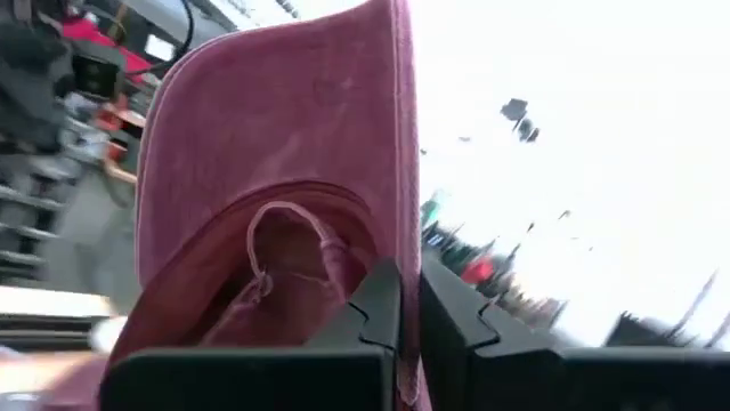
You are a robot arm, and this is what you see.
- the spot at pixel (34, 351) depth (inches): 23.5
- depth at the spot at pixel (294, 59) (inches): 6.4
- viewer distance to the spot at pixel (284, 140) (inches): 6.4
